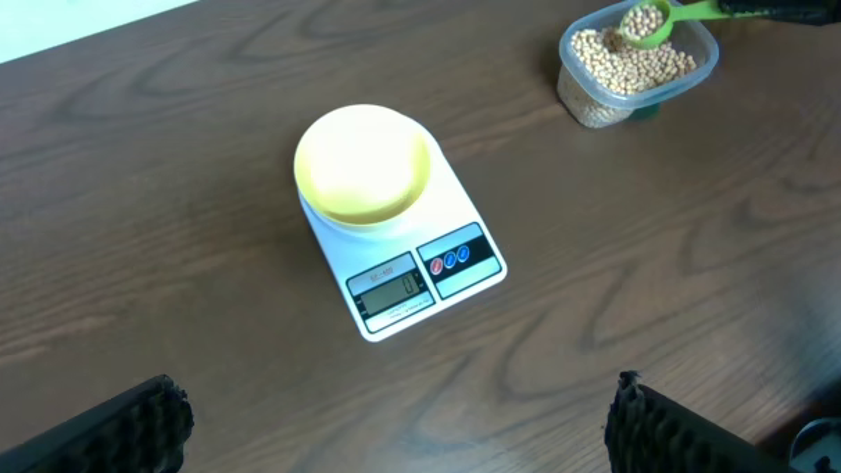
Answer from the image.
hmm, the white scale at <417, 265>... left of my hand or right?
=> right
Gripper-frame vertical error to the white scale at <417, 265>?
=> 5.0 in down
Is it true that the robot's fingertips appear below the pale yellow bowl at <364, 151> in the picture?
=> yes
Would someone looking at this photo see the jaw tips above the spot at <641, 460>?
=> yes
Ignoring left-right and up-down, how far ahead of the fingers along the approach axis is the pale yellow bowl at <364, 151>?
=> about 14.2 in
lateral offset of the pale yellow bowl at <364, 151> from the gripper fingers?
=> 1.5 in to the left
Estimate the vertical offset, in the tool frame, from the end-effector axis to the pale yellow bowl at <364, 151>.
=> 1.4 in down
